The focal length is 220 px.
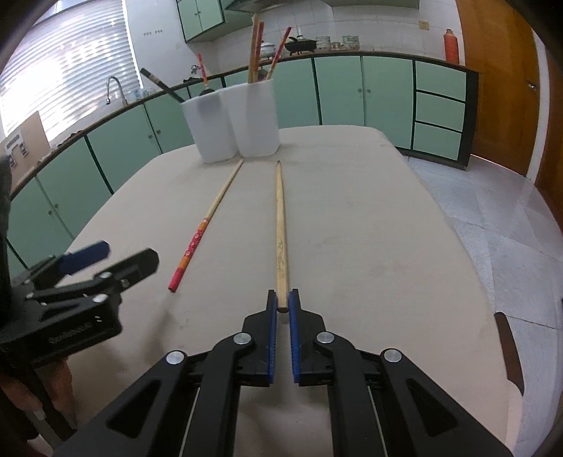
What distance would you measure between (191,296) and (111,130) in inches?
61.94

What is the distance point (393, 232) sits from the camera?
170 millimetres

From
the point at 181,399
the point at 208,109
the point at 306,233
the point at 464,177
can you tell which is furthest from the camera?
the point at 464,177

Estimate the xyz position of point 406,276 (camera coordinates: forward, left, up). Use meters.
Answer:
(0.135, -0.090, -0.033)

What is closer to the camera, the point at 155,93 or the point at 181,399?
the point at 181,399

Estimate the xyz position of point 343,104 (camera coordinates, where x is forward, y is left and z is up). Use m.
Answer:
(1.401, -0.460, 0.934)

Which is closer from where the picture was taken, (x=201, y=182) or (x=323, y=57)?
(x=201, y=182)

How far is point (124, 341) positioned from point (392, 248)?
231 mm

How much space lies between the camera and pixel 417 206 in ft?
0.62

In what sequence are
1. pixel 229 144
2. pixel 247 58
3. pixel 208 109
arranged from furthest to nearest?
pixel 247 58 > pixel 229 144 > pixel 208 109

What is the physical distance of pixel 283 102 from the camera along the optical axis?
1.63m

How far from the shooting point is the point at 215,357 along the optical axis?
63 mm

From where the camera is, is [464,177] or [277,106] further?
[277,106]

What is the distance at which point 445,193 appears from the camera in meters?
0.99

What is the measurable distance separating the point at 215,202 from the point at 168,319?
147 millimetres

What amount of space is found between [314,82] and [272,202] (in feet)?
5.29

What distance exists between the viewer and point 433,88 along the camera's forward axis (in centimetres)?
94.0

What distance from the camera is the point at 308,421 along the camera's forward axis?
0.254ft

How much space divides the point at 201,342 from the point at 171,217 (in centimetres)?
17.9

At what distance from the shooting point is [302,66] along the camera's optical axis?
1331mm

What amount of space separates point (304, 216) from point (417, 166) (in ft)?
4.79

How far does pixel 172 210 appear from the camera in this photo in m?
0.26

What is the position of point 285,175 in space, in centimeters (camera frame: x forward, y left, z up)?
(27.5, -0.5, 6.8)
